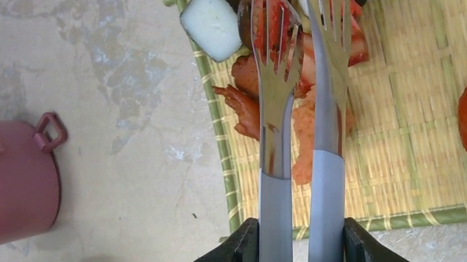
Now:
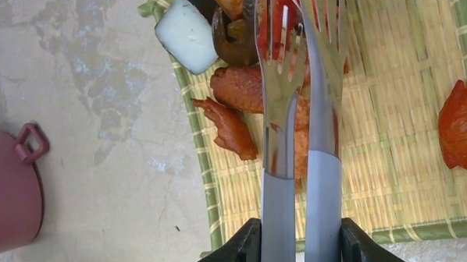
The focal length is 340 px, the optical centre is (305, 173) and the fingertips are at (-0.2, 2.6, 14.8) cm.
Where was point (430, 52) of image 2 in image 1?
[451, 40]
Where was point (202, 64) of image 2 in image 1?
[225, 51]
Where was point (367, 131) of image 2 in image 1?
[386, 118]
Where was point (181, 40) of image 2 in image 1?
[205, 28]
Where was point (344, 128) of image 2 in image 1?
[363, 115]
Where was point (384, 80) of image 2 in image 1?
[404, 68]
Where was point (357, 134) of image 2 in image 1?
[376, 121]
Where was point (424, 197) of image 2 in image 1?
[442, 182]
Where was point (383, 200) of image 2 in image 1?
[402, 186]
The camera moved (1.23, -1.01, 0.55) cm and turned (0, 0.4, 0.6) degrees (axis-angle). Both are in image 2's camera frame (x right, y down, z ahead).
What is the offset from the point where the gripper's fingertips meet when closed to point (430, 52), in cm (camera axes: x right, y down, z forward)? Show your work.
In image 1: (451, 40)
Lens distortion: small
Without the rotation = (451, 40) rotated by (0, -0.4, -0.6) degrees = (447, 39)
Shift in x = 447 − 430 = 17 px
Pixels from centre = 447 − 305 = 142 px
Depth = (focal length × move right − pixels from centre × move ahead) ÷ shift = (340 × 1.23 − 142 × 0.55) ÷ 17 = (418.2 − 78.1) ÷ 17 = 340.1 ÷ 17 = 20.0 cm
Right of the camera = (x − centre x) × depth ÷ focal length = (430 − 305) × 20.0 ÷ 340 = 7.4 cm
Down from the camera = (y − centre y) × depth ÷ focal length = (52 − 173) × 20.0 ÷ 340 = -7.1 cm
From the fingertips = (right, down, depth) − fingertips = (7.4, -7.1, 20.0) − (-0.2, 2.6, 14.8) = (7.6, -9.7, 5.2) cm
Between the fingers? no
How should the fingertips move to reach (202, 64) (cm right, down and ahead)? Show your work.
In image 1: (225, 51)
Lens distortion: small
Without the rotation = (225, 51) rotated by (0, -0.4, -0.6) degrees = (221, 52)
Shift in x = 221 − 202 = 19 px
Pixels from centre = 221 − 305 = -84 px
Depth = (focal length × move right − pixels from centre × move ahead) ÷ shift = (340 × 1.23 − (-84) × 0.55) ÷ 19 = (418.2 − (-46.2)) ÷ 19 = 464.4 ÷ 19 = 24.4 cm
Right of the camera = (x − centre x) × depth ÷ focal length = (202 − 305) × 24.4 ÷ 340 = -7.4 cm
Down from the camera = (y − centre y) × depth ÷ focal length = (64 − 173) × 24.4 ÷ 340 = -7.8 cm
From the fingertips = (right, down, depth) − fingertips = (-7.4, -7.8, 24.4) − (-0.2, 2.6, 14.8) = (-7.2, -10.4, 9.6) cm
Between the fingers? no
